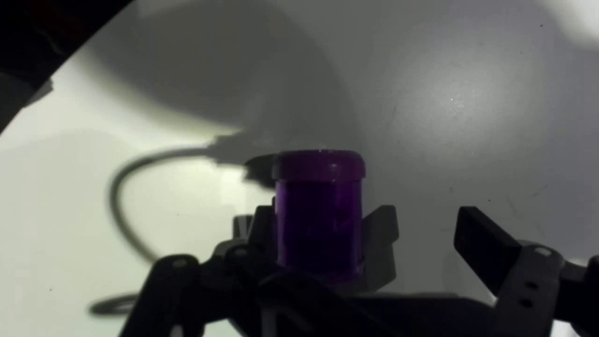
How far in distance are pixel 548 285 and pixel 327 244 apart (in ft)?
0.266

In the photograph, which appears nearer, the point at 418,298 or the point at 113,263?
the point at 418,298

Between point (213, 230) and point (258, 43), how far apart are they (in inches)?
4.19

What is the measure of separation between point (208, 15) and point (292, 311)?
160 mm

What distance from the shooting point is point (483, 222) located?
0.448 feet

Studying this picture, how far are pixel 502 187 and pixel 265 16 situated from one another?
168mm

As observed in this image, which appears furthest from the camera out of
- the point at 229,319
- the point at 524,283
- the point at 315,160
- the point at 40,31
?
the point at 40,31

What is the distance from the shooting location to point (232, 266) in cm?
10.9

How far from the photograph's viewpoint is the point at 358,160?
6.26 inches

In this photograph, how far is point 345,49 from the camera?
0.189 metres

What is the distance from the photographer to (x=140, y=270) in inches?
7.67

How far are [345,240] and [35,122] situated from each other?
174 mm

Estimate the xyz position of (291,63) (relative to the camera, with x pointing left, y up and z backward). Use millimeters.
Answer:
(5, 58, -188)

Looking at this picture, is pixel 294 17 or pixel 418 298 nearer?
pixel 418 298

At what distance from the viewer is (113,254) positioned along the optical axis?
0.193m

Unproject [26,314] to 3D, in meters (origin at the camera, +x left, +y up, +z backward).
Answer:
(0.154, -0.081, -0.194)

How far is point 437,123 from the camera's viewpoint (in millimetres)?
196

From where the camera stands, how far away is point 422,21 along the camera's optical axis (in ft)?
0.624

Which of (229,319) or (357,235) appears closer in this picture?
(229,319)

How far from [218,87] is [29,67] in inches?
3.79

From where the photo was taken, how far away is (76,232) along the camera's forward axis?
19.1 centimetres

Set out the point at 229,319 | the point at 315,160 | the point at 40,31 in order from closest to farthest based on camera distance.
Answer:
the point at 229,319
the point at 315,160
the point at 40,31

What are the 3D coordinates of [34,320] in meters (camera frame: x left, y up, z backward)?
(0.150, -0.085, -0.194)
